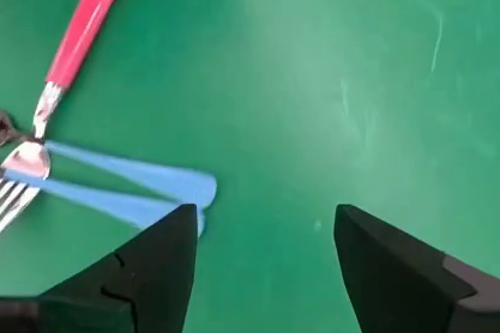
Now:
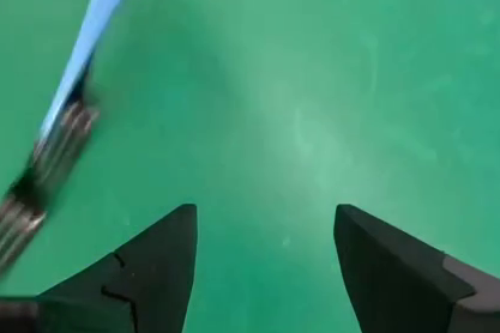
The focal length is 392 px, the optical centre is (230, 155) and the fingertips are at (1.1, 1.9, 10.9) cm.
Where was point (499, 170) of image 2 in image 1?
out of view
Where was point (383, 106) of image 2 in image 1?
[441, 89]
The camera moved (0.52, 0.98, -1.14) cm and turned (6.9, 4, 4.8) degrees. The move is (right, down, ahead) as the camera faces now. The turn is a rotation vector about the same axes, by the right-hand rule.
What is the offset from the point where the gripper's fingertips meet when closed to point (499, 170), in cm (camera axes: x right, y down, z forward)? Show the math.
Same point in image 1: out of view, so can't triangulate
Estimated depth ≈ 21.4 cm
Right of the camera ≈ 14.9 cm
Down from the camera ≈ 0.8 cm
Offset = (right, down, depth) − fingertips = (14.9, 0.8, 21.4) − (1.1, 1.9, 10.9) = (13.8, -1.1, 10.5) cm
Between the fingers? no
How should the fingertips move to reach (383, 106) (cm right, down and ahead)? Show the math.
Same point in image 1: (441, 89)
Lens distortion: small, but the point shifts too little to triangulate reliably
Estimated depth ≈ 22.4 cm
Right of the camera = (x − centre x) × depth ÷ focal length = (383 − 230) × 22.4 ÷ 392 = 8.7 cm
Down from the camera = (y − centre y) × depth ÷ focal length = (106 − 155) × 22.4 ÷ 392 = -2.8 cm
Offset = (right, down, depth) − fingertips = (8.7, -2.8, 22.4) − (1.1, 1.9, 10.9) = (7.6, -4.7, 11.5) cm
Between the fingers? no
